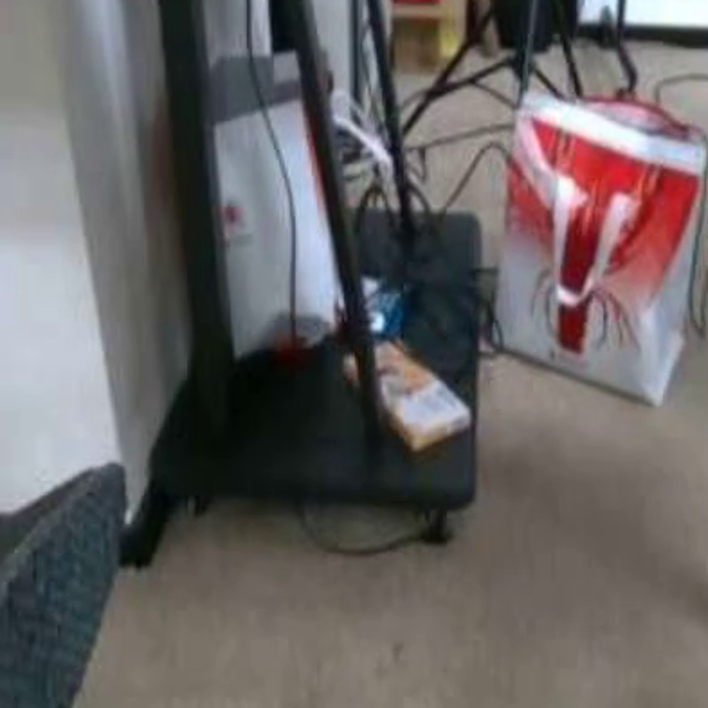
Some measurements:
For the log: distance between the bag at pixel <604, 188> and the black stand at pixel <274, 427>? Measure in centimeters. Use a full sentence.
distance from the bag at pixel <604, 188> to the black stand at pixel <274, 427> is roughly 54.4 centimeters
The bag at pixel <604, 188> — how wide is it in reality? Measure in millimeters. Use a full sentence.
The real-world width of the bag at pixel <604, 188> is close to 287 millimeters.
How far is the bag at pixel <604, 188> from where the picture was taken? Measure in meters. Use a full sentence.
The depth of the bag at pixel <604, 188> is 1.269 meters.
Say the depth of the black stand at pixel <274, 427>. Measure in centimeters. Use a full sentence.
The black stand at pixel <274, 427> is at a depth of 116.7 centimeters.
